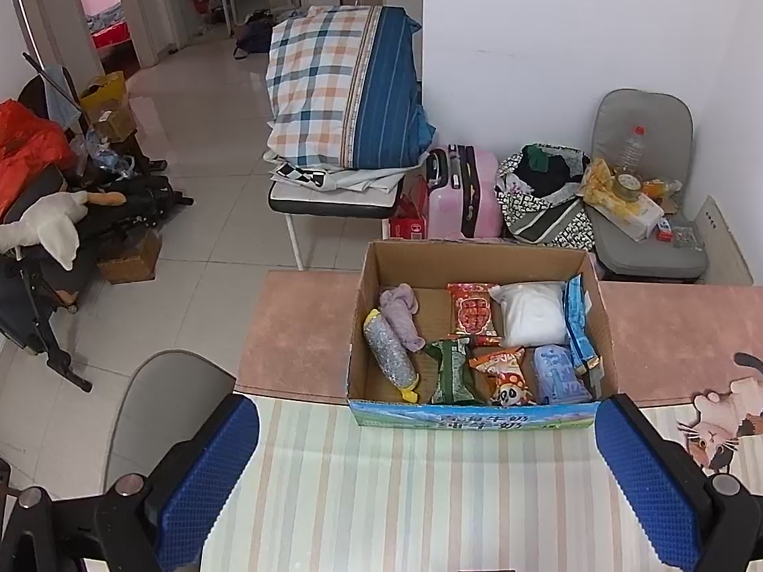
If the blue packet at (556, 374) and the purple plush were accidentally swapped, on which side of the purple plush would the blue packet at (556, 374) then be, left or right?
Left
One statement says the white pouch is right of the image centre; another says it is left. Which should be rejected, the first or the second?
The second
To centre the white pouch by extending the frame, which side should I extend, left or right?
Right
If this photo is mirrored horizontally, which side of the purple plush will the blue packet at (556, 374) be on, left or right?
Left
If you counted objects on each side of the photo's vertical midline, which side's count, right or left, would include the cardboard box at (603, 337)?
Right
